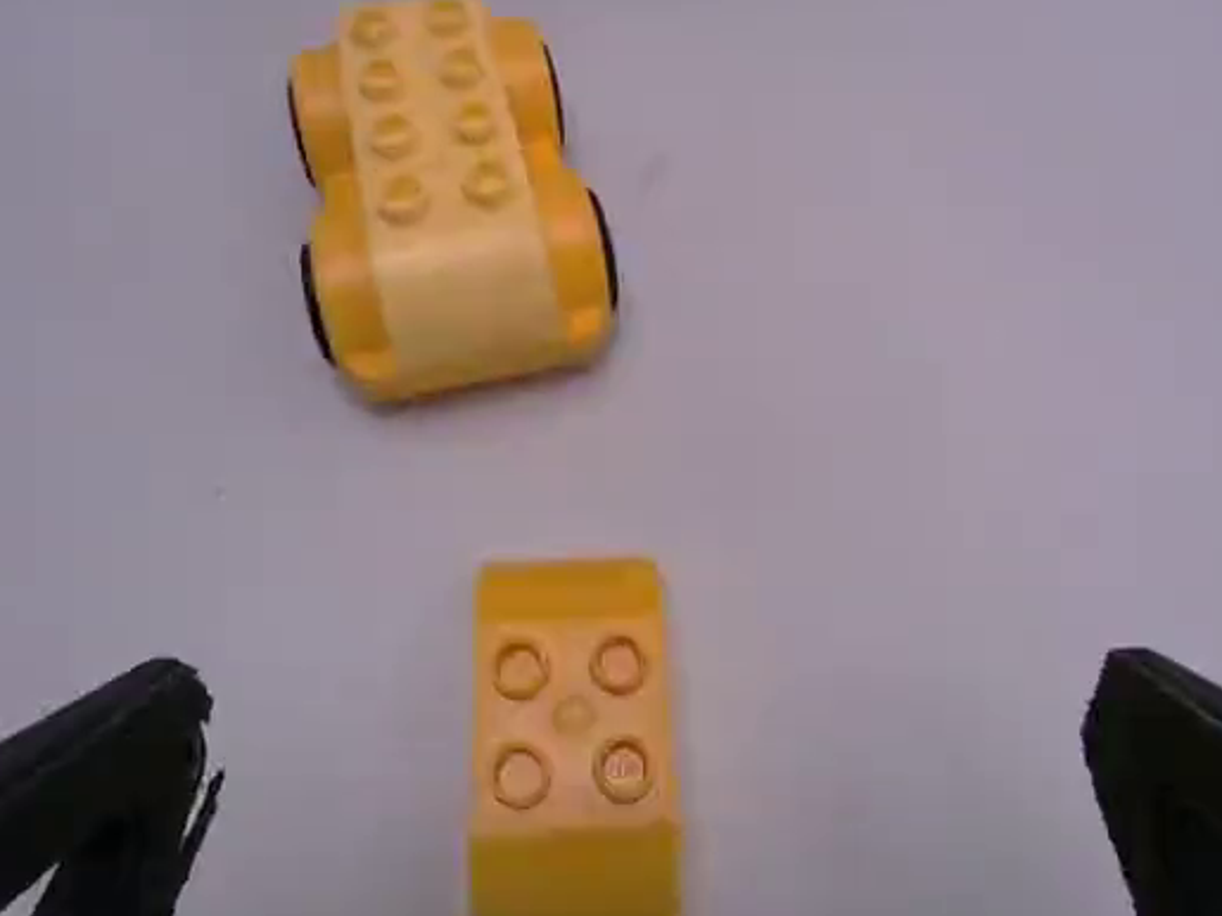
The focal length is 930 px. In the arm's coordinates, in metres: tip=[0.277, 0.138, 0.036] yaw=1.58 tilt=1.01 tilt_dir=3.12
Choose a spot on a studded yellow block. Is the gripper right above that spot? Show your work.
Studded yellow block: pixel (577, 796)
Going straight down, the gripper lands at: (635, 784)
Offset right in the image ≈ -0.009 m
Offset up in the image ≈ -0.001 m
Image right, in the arm's axes = (cos(yaw), sin(yaw)) = (cos(1.58), sin(1.58)) = (-0.009, 1.000)
Image up, in the arm's axes = (-sin(yaw), cos(yaw)) = (-1.000, -0.009)
Move = offset right · image right + offset up · image up = -0.009 · (-0.009, 1.000) + (-0.001) · (-1.000, -0.009) = (0.001, -0.009) m
New position = tip + move = (0.277, 0.138) + (0.001, -0.009) = (0.278, 0.129) m
Distance to move = √(0.001² + (-0.009)²) = 0.009 m
Lined up (within 0.02 m)? 0.009 < 0.02, so yes
